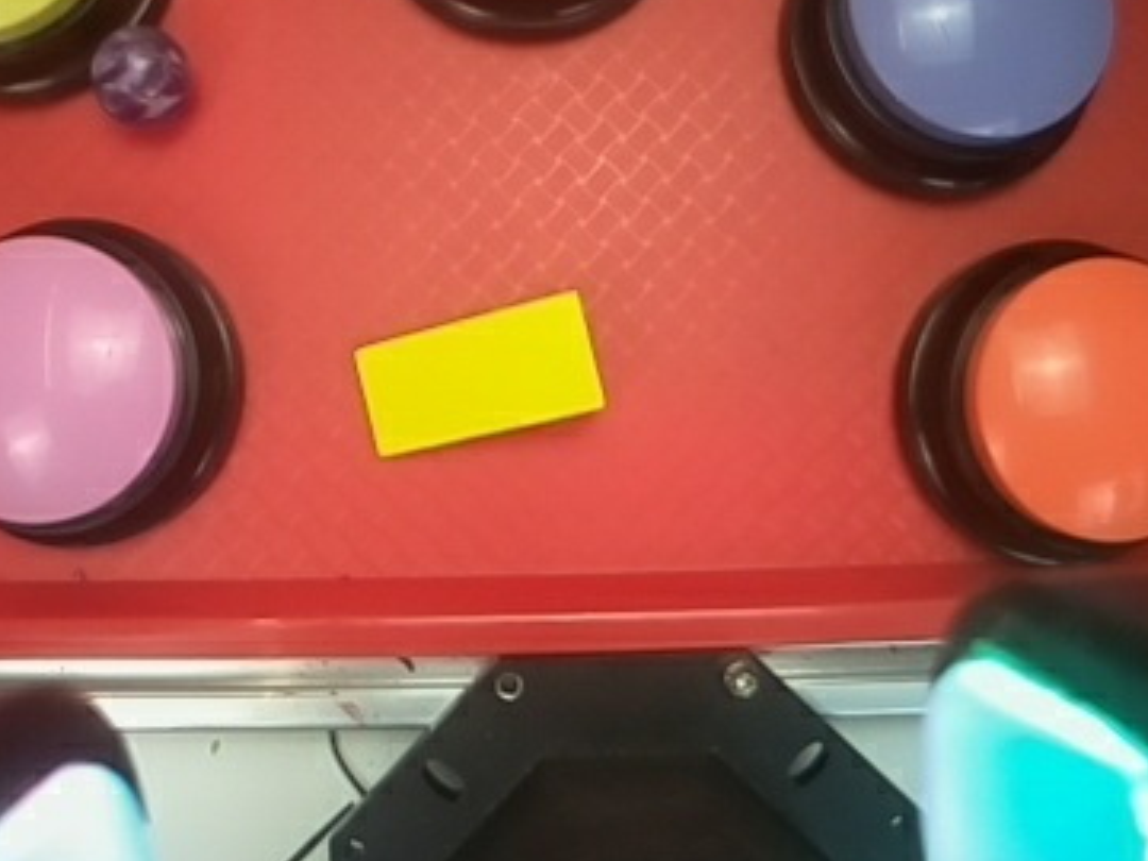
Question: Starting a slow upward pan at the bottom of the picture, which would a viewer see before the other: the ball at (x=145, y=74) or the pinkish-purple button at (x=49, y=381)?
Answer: The pinkish-purple button

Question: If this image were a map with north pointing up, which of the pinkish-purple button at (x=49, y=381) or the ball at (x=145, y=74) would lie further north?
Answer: The ball

